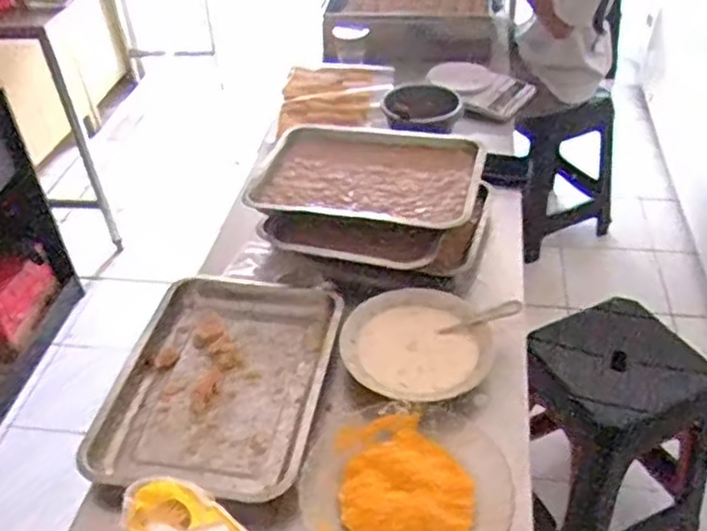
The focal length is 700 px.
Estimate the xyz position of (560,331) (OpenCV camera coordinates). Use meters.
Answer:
(0.403, 0.129, 1.370)

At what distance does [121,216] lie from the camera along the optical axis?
2561 mm

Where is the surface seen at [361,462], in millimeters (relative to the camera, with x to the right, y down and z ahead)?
(9, 212, 754)

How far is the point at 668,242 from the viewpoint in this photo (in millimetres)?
2382

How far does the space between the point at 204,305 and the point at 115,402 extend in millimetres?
188

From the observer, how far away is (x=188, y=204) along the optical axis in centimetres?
248.7

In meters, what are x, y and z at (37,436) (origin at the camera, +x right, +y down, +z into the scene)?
(-0.816, 0.441, 1.814)

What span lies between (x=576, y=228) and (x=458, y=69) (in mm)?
836

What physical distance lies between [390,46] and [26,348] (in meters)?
1.28

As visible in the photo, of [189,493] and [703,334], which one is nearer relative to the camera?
[189,493]

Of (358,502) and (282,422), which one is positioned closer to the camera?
(358,502)

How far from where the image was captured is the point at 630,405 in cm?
133.3

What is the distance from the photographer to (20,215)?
189.9 cm

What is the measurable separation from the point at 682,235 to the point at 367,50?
141.8cm

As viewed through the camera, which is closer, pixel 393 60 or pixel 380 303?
pixel 380 303

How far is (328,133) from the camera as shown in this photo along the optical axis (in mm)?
1143

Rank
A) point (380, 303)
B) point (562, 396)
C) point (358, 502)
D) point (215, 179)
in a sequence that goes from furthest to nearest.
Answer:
1. point (215, 179)
2. point (562, 396)
3. point (380, 303)
4. point (358, 502)

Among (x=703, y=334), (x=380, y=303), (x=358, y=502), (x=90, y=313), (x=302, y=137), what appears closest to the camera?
(x=358, y=502)

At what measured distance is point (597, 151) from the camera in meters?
2.06

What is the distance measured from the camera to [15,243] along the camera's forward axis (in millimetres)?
1882

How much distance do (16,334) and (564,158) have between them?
5.452 ft

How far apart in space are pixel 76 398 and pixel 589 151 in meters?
1.61

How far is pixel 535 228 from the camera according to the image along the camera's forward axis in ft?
7.51
